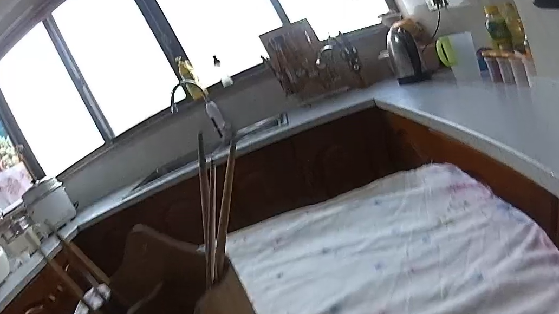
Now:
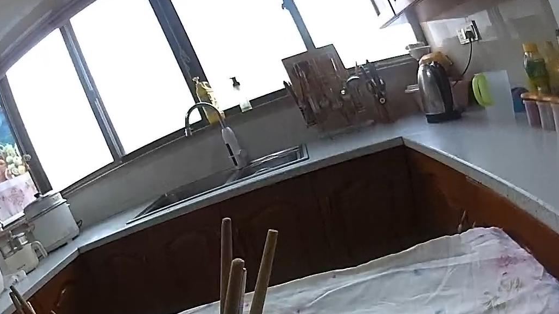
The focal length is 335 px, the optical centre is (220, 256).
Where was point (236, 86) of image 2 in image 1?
[217, 63]
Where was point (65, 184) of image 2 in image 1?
[60, 170]
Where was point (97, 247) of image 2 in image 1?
[95, 224]
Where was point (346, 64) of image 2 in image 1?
[320, 37]
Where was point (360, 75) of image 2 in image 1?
[333, 45]
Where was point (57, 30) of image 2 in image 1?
[40, 23]
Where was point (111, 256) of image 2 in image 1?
[110, 231]
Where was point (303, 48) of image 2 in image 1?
[279, 23]
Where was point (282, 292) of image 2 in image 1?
[263, 228]
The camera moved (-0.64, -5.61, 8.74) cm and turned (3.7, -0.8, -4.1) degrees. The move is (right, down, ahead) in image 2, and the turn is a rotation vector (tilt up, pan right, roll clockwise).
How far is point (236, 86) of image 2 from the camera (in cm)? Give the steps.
Same point in image 1: (217, 63)
Lens distortion: too large to triangulate
Depth ≈ 152.2 cm
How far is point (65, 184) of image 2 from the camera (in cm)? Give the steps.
Same point in image 1: (60, 170)
Lens distortion: too large to triangulate
Depth ≈ 214.5 cm
